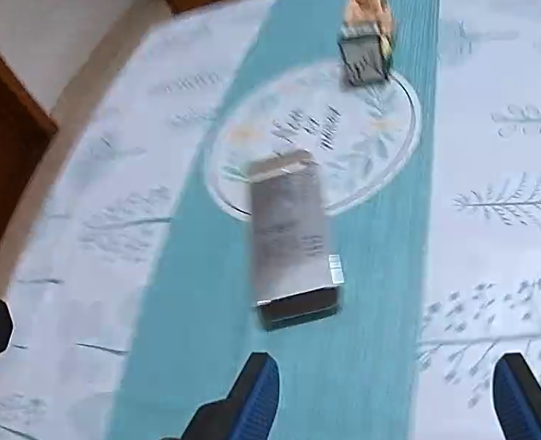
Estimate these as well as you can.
[request] Depth to the point at x=291, y=303, please.
[reply] 11.5 in
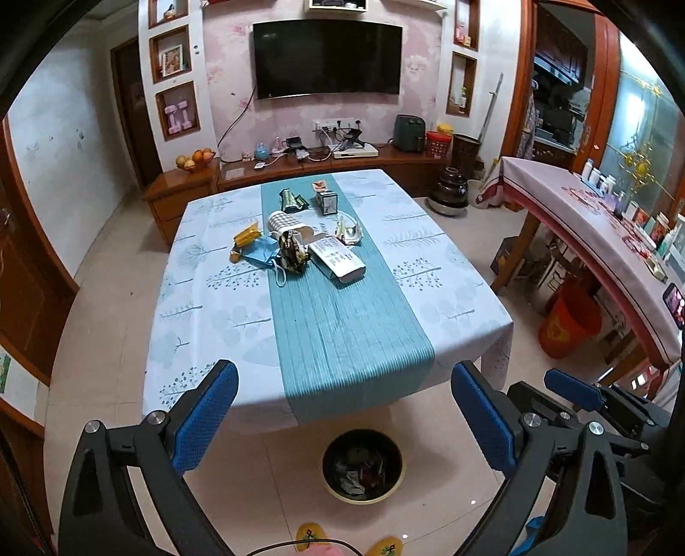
[request] Depth to the point at x=120, y=242, please.
[reply] 67.3 in
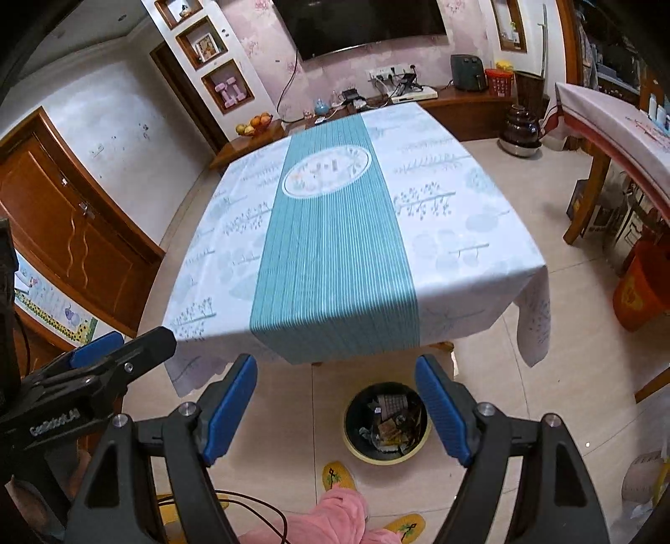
[request] Depth to the point at x=441, y=280, please.
[reply] 11.4 in
